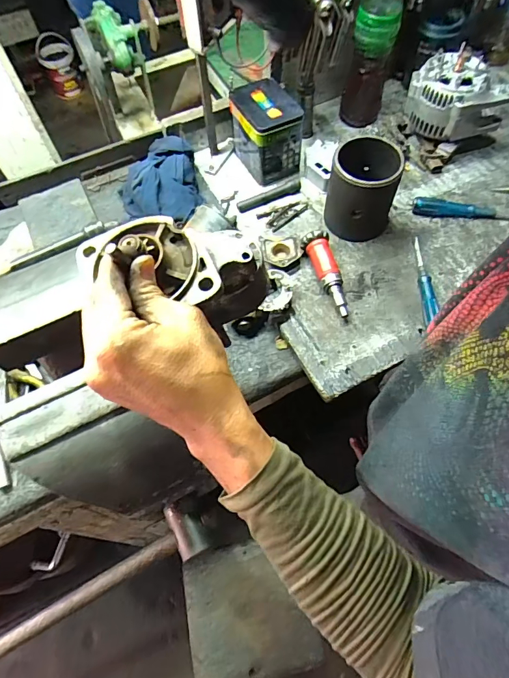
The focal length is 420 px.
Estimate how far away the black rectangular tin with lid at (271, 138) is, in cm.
79.0
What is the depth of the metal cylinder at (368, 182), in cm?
69.9
